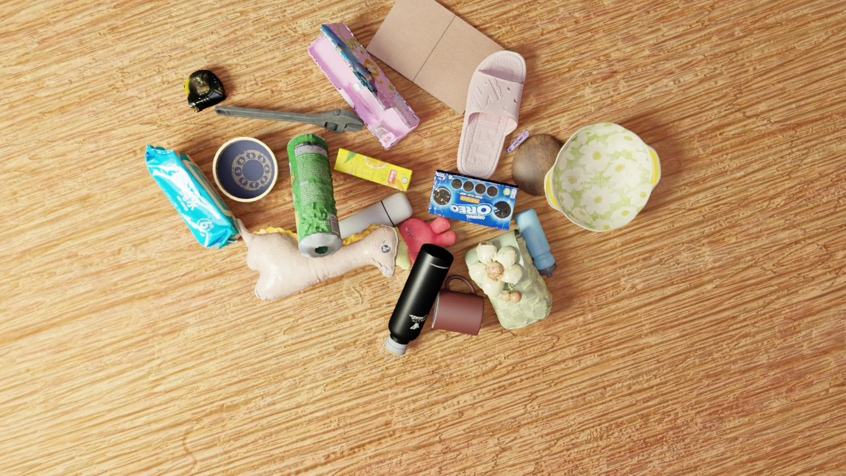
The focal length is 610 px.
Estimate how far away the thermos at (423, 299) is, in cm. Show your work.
Edge pixels: (441, 246), (392, 356)
Actual size across the view ~ 21.6 cm
Apparent size = sqrt((441 - 392)**2 + (356 - 246)**2) = 120 px
Depth = focal length * actual size / apparent size = 610 * 21.6 / 120 = 109.8 cm
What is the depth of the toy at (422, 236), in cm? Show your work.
Edge pixels: (405, 242), (449, 221)
Actual size across the view ~ 9.0 cm
Apparent size = sqrt((449 - 405)**2 + (242 - 221)**2) = 49 px
Depth = focal length * actual size / apparent size = 610 * 9.0 / 49 = 112.0 cm
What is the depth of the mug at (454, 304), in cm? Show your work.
Edge pixels: (463, 276), (454, 332)
Actual size across the view ~ 10.3 cm
Apparent size = sqrt((463 - 454)**2 + (332 - 276)**2) = 57 px
Depth = focal length * actual size / apparent size = 610 * 10.3 / 57 = 110.2 cm
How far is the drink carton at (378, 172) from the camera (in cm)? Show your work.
Edge pixels: (336, 158), (409, 181)
Actual size across the view ~ 13.8 cm
Apparent size = sqrt((409 - 336)**2 + (181 - 158)**2) = 77 px
Depth = focal length * actual size / apparent size = 610 * 13.8 / 77 = 109.3 cm
